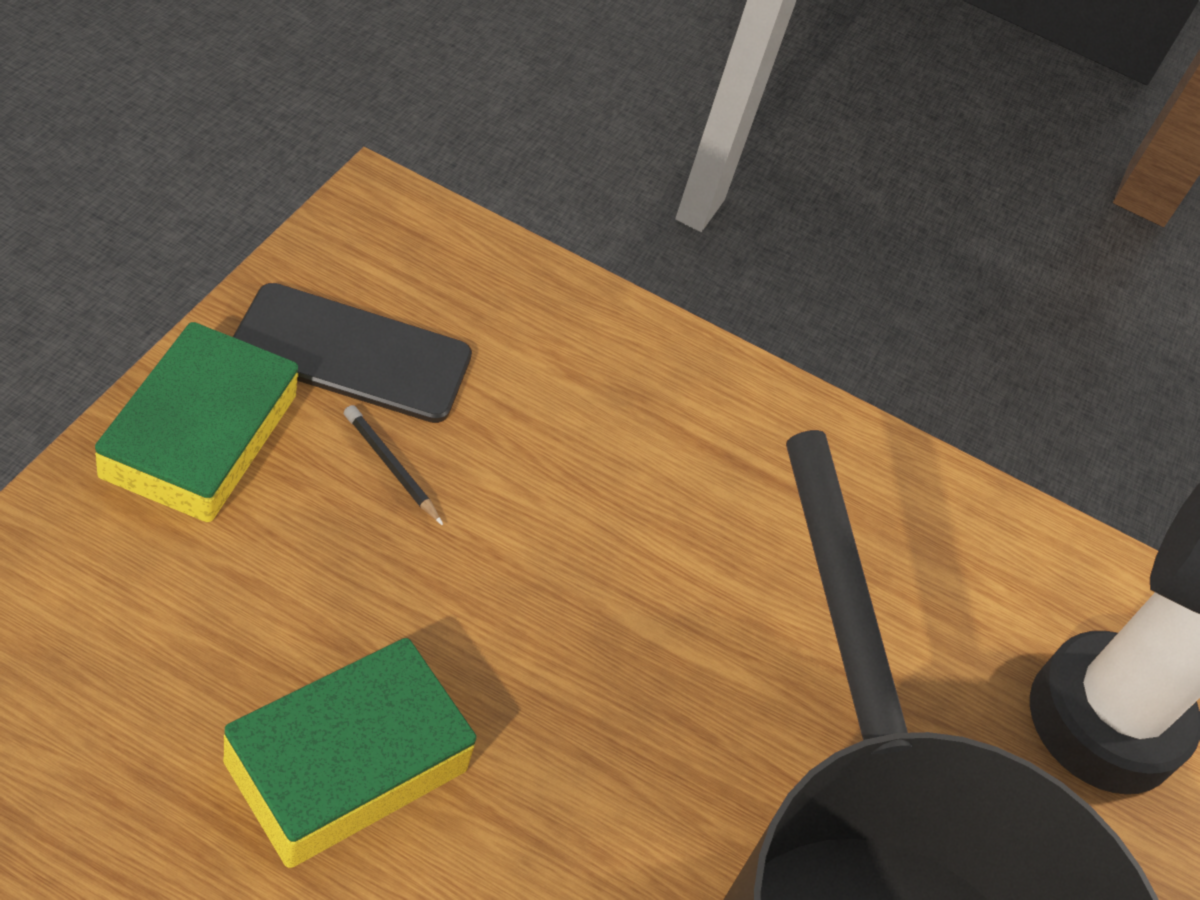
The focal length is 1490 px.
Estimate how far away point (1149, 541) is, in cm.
212.5
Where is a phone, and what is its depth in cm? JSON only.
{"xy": [358, 351], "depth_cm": 94.2}
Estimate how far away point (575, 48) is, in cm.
256.5
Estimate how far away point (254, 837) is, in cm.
74.3
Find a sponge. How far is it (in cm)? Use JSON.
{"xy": [197, 421], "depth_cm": 85.6}
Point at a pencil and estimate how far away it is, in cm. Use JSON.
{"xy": [391, 461], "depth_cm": 89.4}
